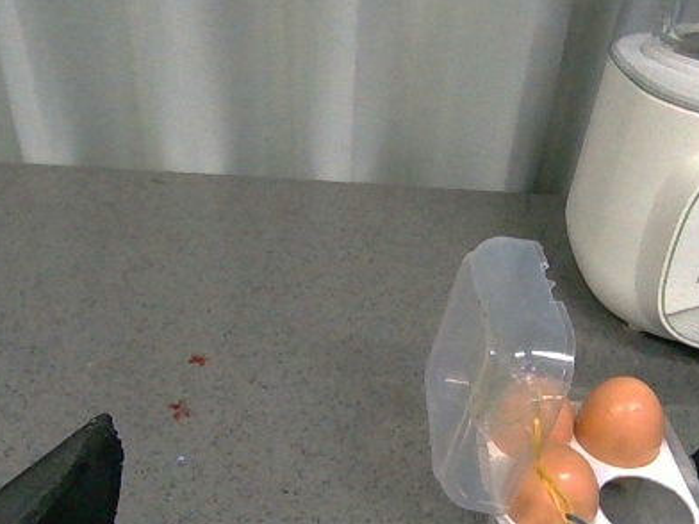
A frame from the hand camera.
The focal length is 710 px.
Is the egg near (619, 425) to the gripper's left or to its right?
right
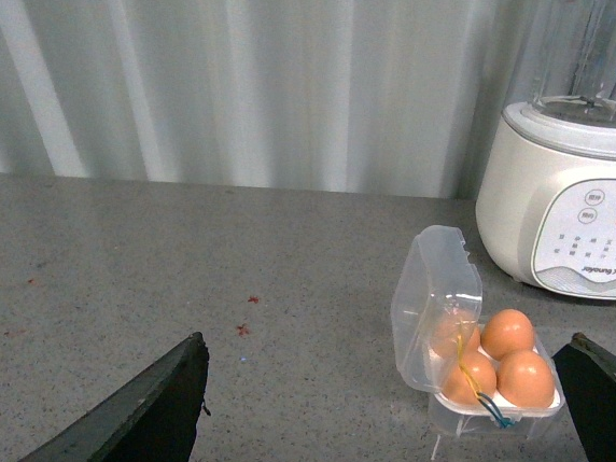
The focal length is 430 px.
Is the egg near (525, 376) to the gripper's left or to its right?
right
